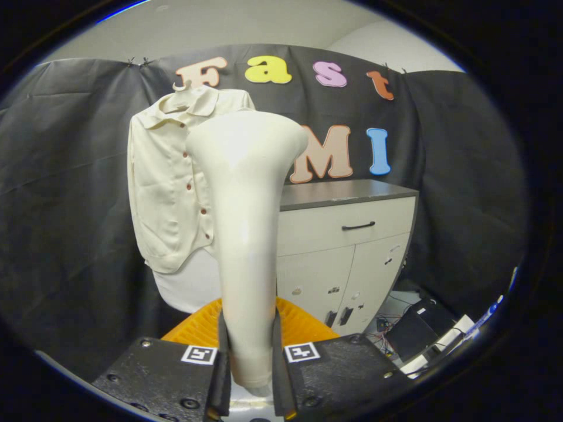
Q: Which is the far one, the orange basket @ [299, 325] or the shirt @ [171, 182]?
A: The shirt.
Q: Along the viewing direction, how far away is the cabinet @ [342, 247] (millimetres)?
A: Roughly 536 millimetres.
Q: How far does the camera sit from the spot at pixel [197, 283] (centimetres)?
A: Roughly 48.7 centimetres.
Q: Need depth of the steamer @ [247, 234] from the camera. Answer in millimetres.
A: Roughly 98 millimetres.
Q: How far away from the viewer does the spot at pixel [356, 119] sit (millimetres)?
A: Roughly 839 millimetres.
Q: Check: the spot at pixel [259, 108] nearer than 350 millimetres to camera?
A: No.
